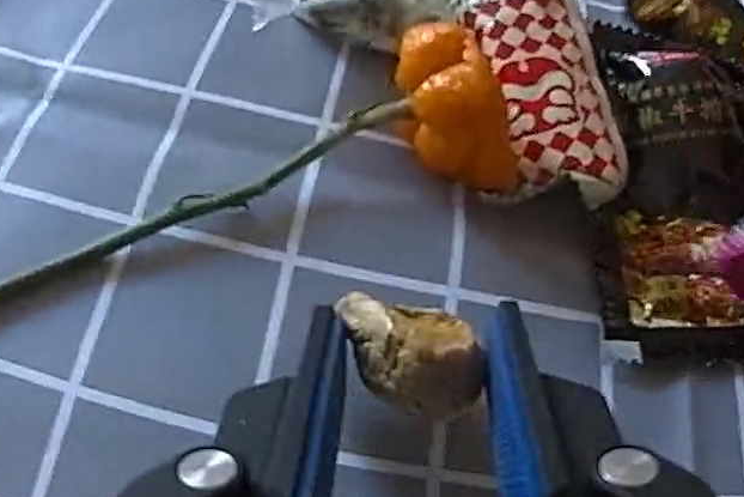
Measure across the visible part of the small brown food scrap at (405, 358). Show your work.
Physical size ≈ 1.6 cm
Edge pixels: (395, 404), (416, 308)
Size in pixels = √((416 − 395)² + (404 − 308)²) = 98 px
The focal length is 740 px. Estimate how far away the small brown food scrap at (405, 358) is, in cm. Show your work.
Depth = focal length × physical size / size in pixels = 740 × 1.6 / 98 = 12.1 cm
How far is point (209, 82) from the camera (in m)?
0.175
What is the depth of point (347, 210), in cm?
15.9
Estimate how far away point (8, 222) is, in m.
0.139
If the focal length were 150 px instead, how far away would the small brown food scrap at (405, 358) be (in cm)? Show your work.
Depth = focal length × physical size / size in pixels = 150 × 1.6 / 98 = 2.4 cm
